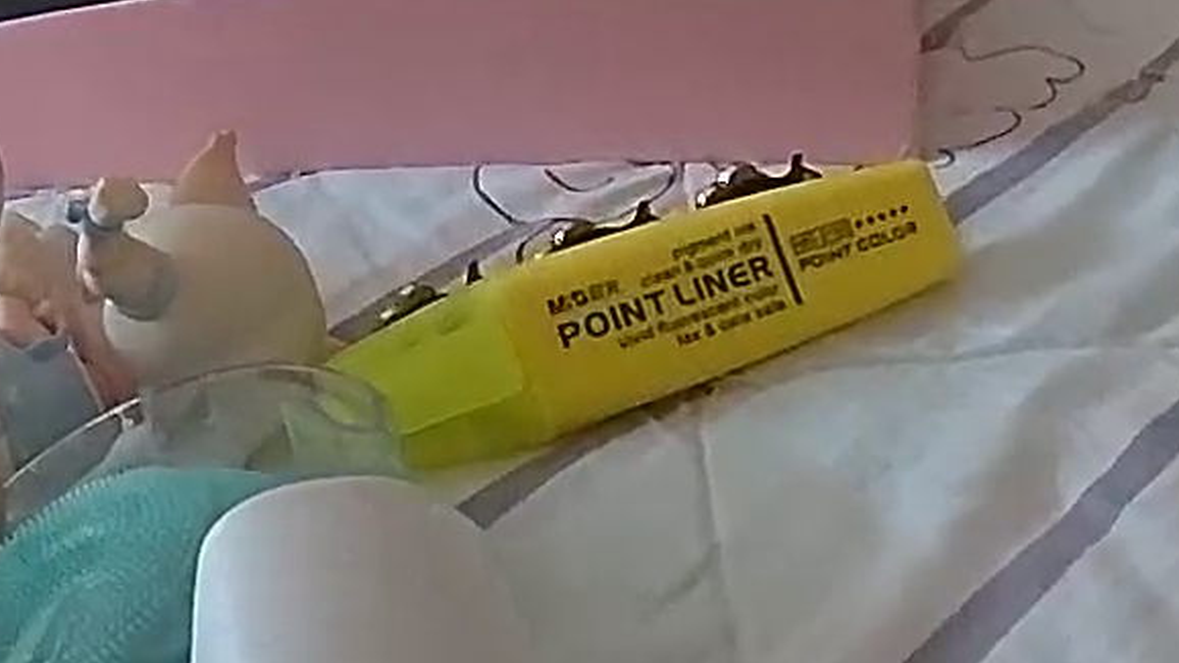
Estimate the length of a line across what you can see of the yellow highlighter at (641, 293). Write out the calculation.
Actual size ≈ 2.8 cm
Opposite edges: (615, 225), (682, 395)
Size in pixels = √((682 - 615)² + (395 - 225)²) = 183 px
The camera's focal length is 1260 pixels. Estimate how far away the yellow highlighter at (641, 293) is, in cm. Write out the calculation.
Distance = focal length · actual size / size in pixels = 1260 · 2.8 / 183 = 19.3 cm
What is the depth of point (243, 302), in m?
0.18
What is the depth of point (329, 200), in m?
0.26
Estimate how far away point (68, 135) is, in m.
0.28
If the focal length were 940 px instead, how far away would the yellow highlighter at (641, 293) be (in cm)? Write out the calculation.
Distance = focal length · actual size / size in pixels = 940 · 2.8 / 183 = 14.4 cm
